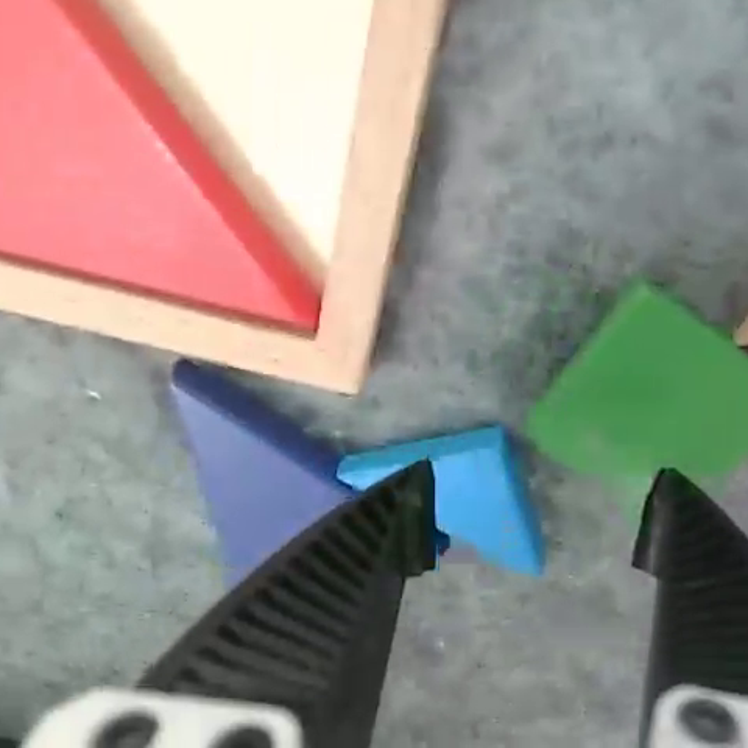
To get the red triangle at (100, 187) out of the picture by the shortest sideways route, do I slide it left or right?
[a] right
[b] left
[b]
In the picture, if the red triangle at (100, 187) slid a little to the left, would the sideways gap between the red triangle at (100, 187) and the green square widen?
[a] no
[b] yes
[b]
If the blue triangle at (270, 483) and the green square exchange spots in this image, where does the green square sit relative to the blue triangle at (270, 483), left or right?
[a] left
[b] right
[a]
